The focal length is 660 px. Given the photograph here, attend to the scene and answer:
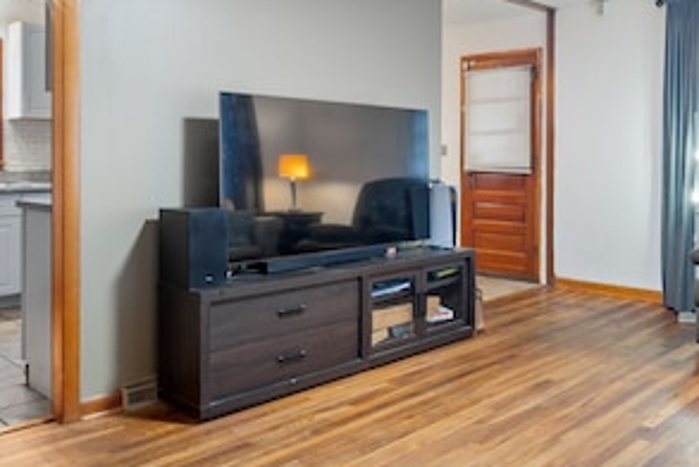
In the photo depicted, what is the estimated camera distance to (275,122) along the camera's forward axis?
3389 mm

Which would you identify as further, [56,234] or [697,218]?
[697,218]

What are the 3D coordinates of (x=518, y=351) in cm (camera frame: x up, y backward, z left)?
(-69, -387, -102)

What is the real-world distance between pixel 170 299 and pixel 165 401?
488mm

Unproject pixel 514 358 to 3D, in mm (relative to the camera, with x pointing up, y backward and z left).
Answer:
(-702, -3741, -954)

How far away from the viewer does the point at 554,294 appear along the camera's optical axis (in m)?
5.37

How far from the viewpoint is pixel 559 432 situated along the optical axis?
2.73m

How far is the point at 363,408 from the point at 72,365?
4.10ft

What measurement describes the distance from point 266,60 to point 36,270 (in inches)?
58.5

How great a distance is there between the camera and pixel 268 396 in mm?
3263

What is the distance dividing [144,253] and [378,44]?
1.88 meters

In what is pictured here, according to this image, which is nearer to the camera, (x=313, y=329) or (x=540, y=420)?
(x=540, y=420)

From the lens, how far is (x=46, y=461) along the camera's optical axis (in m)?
2.83

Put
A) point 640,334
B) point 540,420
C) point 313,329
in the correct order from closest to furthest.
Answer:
point 540,420, point 313,329, point 640,334

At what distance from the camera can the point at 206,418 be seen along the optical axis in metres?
3.10

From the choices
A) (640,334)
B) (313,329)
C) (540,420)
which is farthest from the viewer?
(640,334)

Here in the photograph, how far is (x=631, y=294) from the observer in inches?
200

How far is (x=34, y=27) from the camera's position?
18.9ft

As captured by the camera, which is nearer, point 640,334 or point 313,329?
point 313,329

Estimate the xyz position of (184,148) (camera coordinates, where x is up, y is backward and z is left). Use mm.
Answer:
(428, -3406, 764)

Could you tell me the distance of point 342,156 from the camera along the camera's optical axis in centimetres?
367

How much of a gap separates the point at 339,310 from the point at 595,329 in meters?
1.83

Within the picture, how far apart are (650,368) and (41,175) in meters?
5.08
